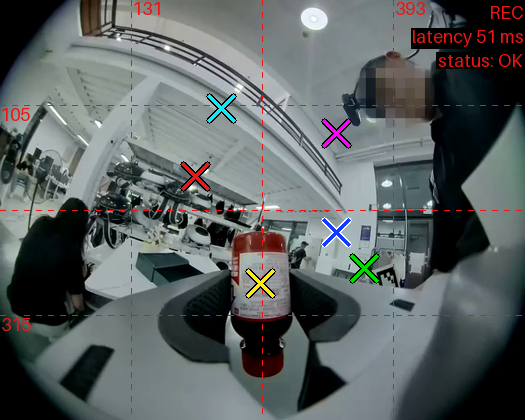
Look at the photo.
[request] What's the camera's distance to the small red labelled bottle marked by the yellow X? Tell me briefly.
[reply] 9 cm.
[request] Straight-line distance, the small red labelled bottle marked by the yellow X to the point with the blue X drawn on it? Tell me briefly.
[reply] 438 cm or so.
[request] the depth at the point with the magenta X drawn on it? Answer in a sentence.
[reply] Its depth is about 352 cm.
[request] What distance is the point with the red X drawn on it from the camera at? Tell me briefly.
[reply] 143 cm from the camera.
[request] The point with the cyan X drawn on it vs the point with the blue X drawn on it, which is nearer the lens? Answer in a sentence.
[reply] The point with the cyan X drawn on it, it seems.
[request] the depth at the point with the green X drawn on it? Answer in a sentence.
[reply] I'd say 258 cm.
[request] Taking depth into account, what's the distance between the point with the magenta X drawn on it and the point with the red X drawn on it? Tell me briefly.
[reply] Around 465 cm.
